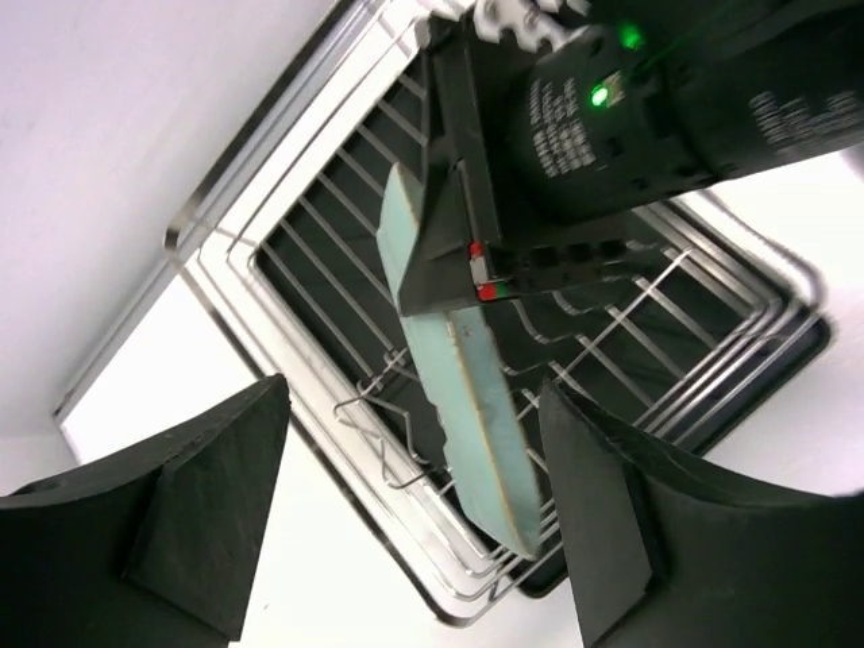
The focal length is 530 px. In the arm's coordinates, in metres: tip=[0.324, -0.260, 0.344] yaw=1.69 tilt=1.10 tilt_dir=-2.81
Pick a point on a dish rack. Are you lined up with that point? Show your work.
Dish rack: pixel (685, 344)
Spot straight below the gripper: (575, 411)
Offset right in the picture ≈ 0.087 m
Offset up in the picture ≈ 0.045 m
Picture right, in the arm's axes = (cos(yaw), sin(yaw)) = (cos(1.69), sin(1.69)) = (-0.119, 0.993)
Picture up, in the arm's axes = (-sin(yaw), cos(yaw)) = (-0.993, -0.119)
Move = offset right × picture right + offset up × picture up = 0.087 × (-0.119, 0.993) + 0.045 × (-0.993, -0.119) = (-0.055, 0.081) m
Goal = tip + move = (0.324, -0.260) + (-0.055, 0.081) = (0.269, -0.179) m
Length of the move = √((-0.055)² + 0.081²) = 0.098 m
Lined up (within 0.02 m)? 0.098 ≥ 0.02, so no
